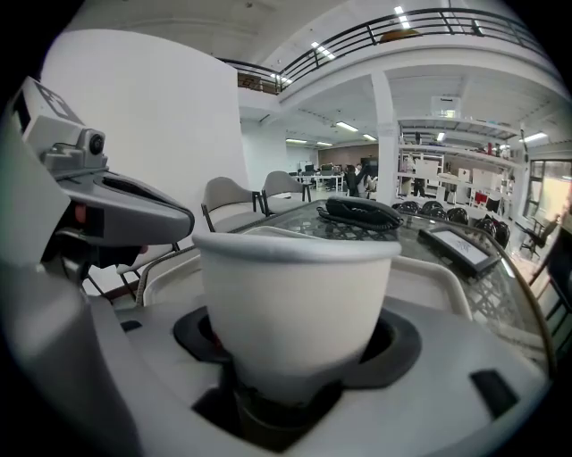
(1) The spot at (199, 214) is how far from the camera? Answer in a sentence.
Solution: The camera depth at the spot at (199, 214) is 43.7 in.
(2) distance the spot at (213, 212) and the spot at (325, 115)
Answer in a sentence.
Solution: The distance of the spot at (213, 212) from the spot at (325, 115) is about 177.2 in.
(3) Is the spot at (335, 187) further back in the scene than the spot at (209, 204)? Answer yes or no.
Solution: yes
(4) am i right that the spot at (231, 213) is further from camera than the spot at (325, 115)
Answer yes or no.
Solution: no
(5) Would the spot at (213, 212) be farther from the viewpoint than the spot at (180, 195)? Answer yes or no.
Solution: yes
